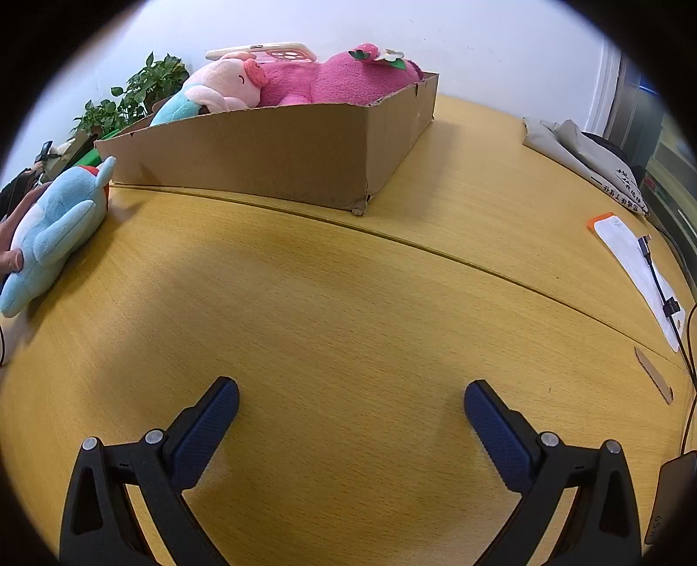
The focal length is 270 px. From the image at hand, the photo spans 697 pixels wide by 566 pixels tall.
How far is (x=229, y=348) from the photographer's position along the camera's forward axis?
13.0cm

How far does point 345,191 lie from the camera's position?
0.596 feet

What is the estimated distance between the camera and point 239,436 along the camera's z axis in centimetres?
10.3

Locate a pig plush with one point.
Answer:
(227, 85)

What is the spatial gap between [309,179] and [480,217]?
14.3 cm

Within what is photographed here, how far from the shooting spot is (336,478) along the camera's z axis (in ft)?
0.306

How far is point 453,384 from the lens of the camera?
119 millimetres

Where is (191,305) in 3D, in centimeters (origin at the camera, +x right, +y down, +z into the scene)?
(-10.0, 0.6, 14.6)

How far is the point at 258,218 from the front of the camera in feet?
0.644

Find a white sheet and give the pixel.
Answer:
(636,270)

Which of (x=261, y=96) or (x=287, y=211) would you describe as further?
(x=261, y=96)

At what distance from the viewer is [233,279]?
6.24 inches

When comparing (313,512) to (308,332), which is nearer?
(313,512)

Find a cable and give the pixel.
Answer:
(644, 250)

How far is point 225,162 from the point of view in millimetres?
191

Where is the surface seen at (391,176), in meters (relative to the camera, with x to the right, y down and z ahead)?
(0.038, -0.113, 0.233)

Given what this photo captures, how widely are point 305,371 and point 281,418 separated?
0.026 meters

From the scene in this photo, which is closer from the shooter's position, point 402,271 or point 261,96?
point 402,271

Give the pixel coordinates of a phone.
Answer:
(268, 49)

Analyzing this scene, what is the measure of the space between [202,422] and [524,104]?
0.896 meters

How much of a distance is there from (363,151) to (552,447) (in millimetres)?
176
